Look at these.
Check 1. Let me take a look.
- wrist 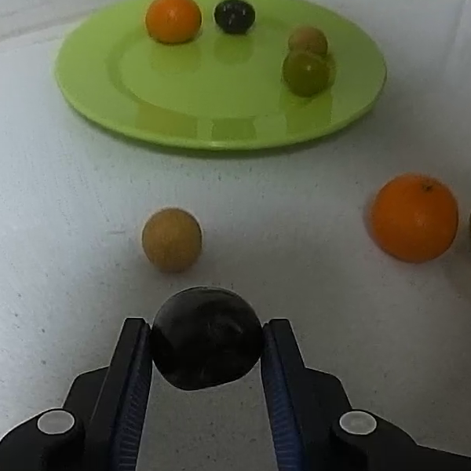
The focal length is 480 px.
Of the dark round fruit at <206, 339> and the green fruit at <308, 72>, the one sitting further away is the green fruit.
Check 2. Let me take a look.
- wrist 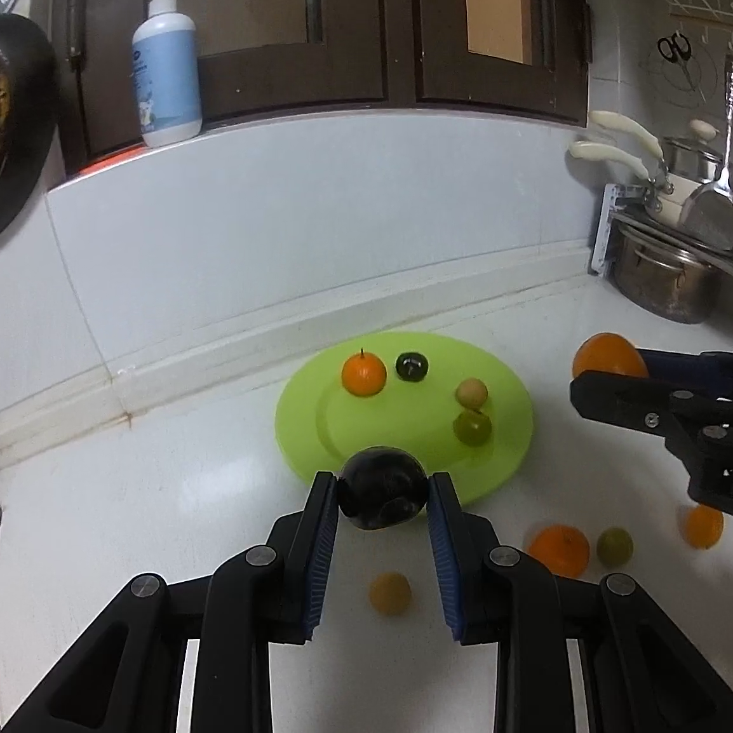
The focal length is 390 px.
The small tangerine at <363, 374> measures forty-one millimetres across.
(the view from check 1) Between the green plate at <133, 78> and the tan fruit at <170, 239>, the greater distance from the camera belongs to the green plate.
